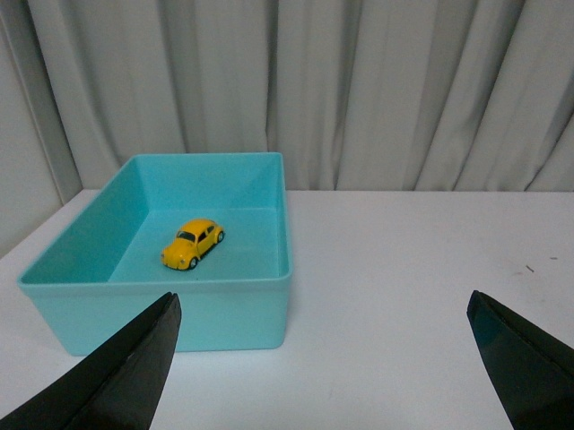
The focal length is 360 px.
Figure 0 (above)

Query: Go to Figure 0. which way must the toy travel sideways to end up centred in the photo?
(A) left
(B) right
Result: (B)
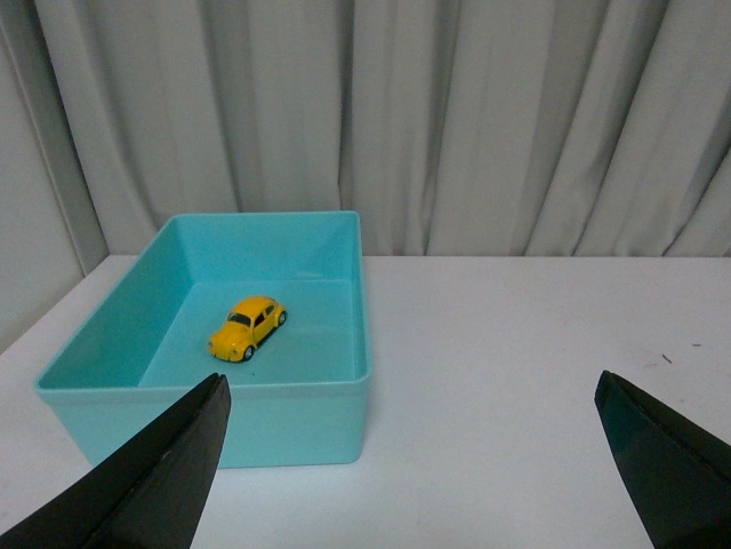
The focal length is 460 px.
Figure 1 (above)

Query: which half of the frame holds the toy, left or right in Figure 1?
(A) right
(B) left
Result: (B)
